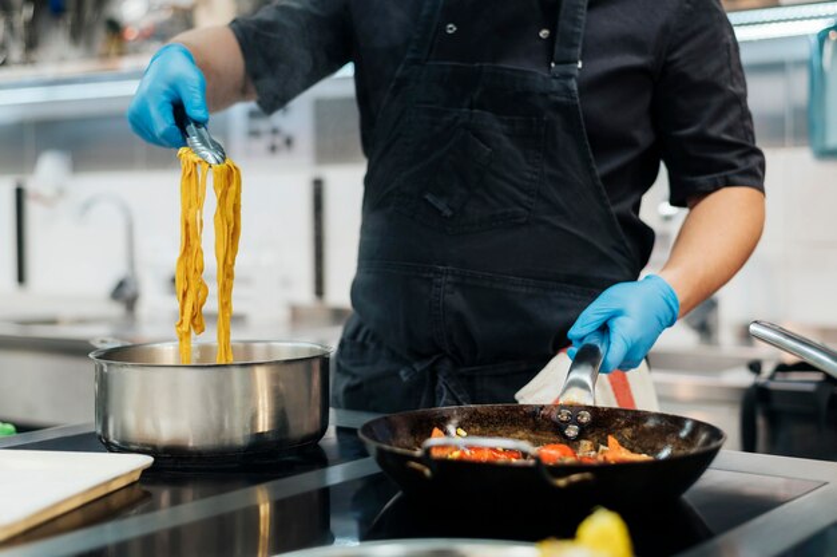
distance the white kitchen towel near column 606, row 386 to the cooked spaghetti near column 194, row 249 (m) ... 0.46
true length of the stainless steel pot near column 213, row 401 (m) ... 0.20
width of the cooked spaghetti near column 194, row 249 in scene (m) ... 0.06
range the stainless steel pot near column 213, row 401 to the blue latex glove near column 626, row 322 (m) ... 0.43
